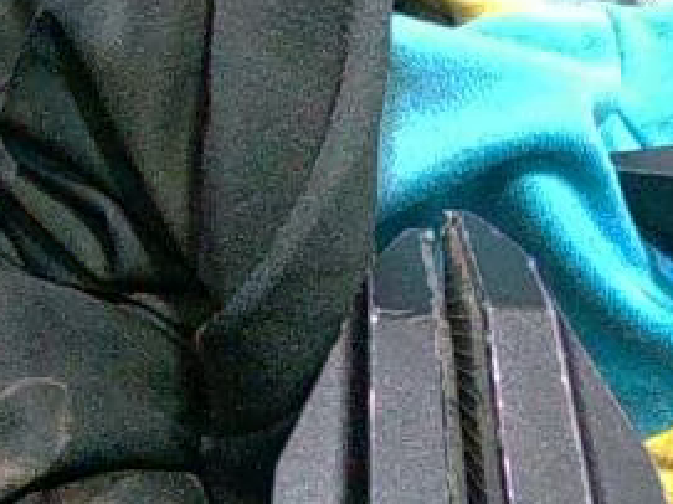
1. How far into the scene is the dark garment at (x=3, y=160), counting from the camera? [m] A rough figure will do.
0.20
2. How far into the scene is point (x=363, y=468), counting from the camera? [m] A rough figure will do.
0.08
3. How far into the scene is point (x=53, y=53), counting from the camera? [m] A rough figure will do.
0.18
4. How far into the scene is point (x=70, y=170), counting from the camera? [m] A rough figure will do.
0.18
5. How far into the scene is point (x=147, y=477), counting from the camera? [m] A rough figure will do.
0.15
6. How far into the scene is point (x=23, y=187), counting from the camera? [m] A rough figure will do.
0.19
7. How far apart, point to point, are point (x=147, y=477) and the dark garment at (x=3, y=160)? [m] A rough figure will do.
0.08
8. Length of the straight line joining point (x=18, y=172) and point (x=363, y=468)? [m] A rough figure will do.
0.14
